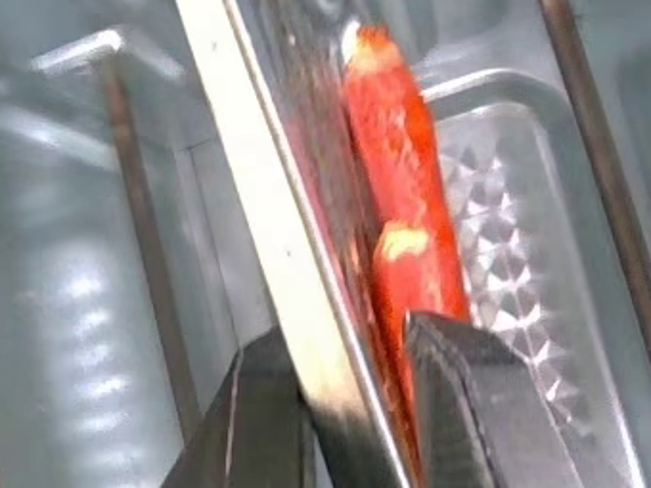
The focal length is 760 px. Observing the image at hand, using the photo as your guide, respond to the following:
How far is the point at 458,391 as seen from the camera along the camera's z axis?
0.237ft

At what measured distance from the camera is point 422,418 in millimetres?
81

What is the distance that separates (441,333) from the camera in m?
0.08

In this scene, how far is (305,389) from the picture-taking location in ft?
0.24

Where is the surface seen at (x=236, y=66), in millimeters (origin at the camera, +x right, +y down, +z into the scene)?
(-9, -18, 78)

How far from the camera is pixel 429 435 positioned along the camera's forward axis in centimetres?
7.8

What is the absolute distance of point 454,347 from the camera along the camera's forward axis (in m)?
0.08

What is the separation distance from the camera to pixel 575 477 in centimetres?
6.5

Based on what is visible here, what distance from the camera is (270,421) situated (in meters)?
0.07

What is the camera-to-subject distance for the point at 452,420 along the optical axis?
7.2 centimetres
